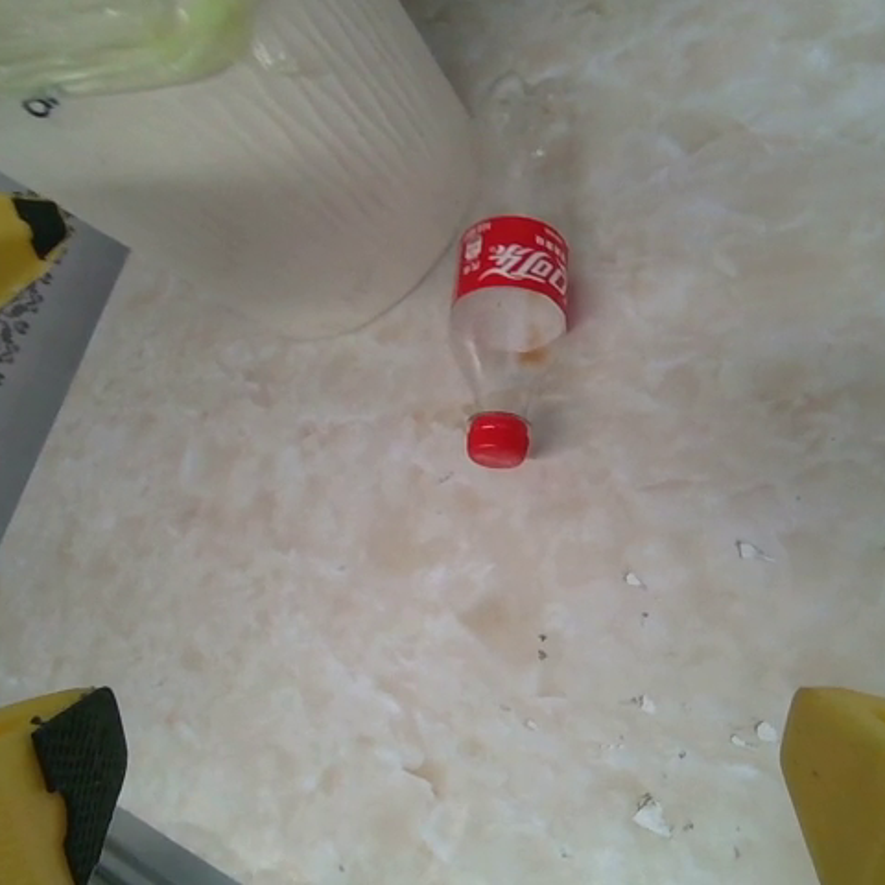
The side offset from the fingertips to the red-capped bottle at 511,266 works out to 3 centimeters right.
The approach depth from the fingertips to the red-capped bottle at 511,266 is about 30 centimeters.
